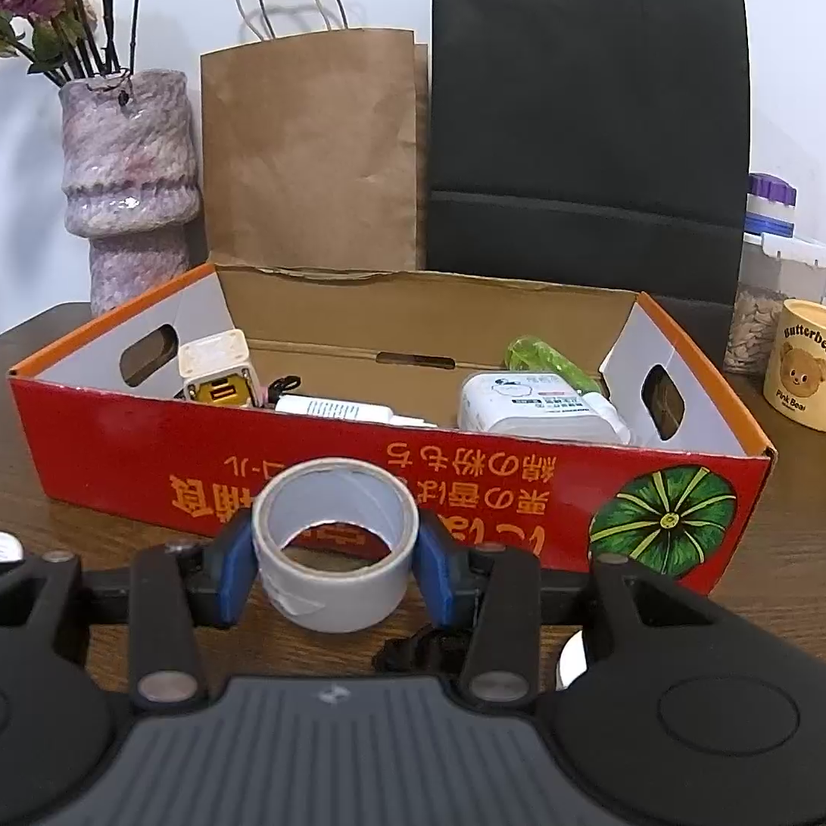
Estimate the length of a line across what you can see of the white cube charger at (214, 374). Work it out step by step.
Physical size: about 3.8 cm
Edge pixels: (182, 383), (252, 365)
Size in pixels = sqrt((252 - 182)^2 + (383 - 365)^2) = 72 px
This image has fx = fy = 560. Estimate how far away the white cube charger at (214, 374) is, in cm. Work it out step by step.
Depth = focal length * physical size / size in pixels = 560 * 3.8 / 72 = 29.6 cm
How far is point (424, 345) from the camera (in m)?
0.420
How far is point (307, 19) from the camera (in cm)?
46.2
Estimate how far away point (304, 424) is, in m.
0.200
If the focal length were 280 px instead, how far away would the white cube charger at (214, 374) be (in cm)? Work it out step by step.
Depth = focal length * physical size / size in pixels = 280 * 3.8 / 72 = 14.8 cm
